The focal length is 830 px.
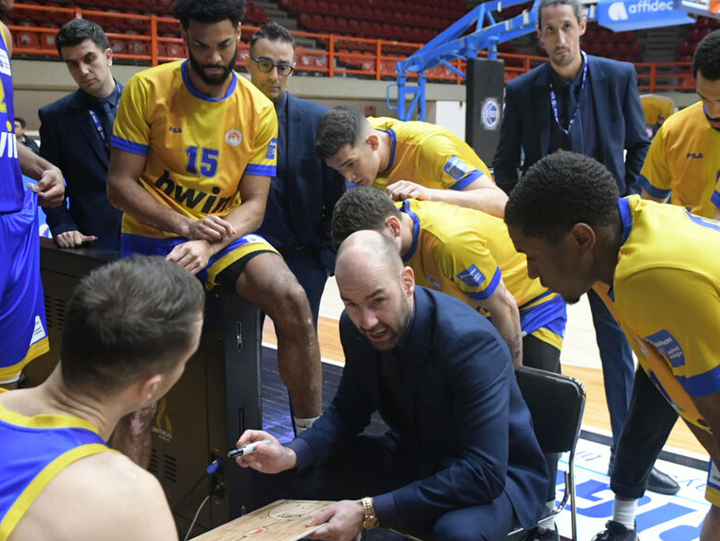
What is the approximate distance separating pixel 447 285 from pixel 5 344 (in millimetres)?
1632

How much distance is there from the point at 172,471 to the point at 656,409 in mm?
1855

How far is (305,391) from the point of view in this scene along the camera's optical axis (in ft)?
9.96

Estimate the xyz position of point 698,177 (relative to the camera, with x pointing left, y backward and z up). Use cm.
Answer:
(-147, -353, 40)

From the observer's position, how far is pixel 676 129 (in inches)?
144

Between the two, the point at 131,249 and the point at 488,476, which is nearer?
the point at 488,476

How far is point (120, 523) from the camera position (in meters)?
1.28

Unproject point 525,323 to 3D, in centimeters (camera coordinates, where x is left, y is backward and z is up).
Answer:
(-71, -351, -23)

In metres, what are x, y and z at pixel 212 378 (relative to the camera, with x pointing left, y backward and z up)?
(0.53, -3.03, -0.39)

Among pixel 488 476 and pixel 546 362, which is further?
pixel 546 362

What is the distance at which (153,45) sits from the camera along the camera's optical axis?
12.9 meters

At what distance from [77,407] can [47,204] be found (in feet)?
8.12

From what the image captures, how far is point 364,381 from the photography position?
9.08ft

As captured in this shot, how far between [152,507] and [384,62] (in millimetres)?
15938

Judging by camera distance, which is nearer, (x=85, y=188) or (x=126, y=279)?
(x=126, y=279)

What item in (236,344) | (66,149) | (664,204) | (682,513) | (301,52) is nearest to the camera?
(664,204)

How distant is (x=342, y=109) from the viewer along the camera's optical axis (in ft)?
12.2

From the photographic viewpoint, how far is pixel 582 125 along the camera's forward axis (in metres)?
4.06

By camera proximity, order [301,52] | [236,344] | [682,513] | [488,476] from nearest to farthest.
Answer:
[488,476], [236,344], [682,513], [301,52]

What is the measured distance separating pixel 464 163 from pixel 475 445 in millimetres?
1735

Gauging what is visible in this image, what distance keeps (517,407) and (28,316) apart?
1760mm

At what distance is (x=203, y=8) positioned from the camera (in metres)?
3.04

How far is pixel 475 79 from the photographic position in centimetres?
1021
